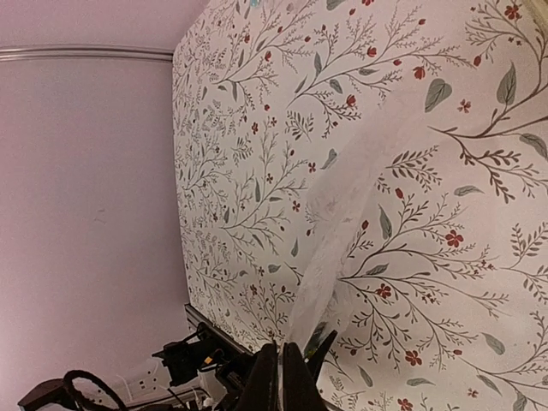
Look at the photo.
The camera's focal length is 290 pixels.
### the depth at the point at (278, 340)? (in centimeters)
approximately 40.9 centimeters

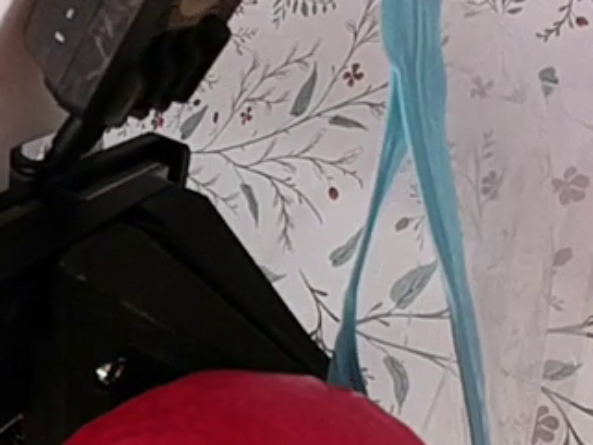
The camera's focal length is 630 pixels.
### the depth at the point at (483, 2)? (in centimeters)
approximately 29.5 centimeters

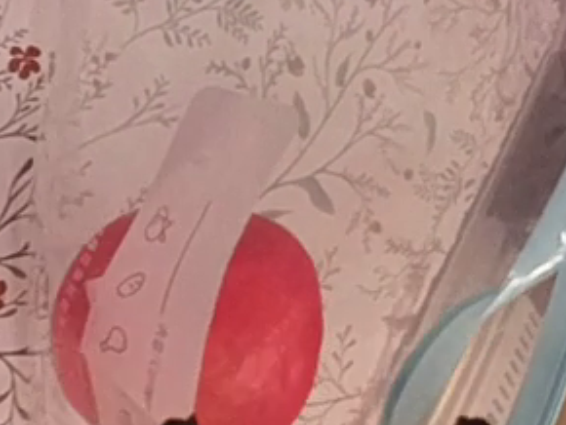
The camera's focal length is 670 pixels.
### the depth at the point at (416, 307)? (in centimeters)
approximately 38.4 centimeters

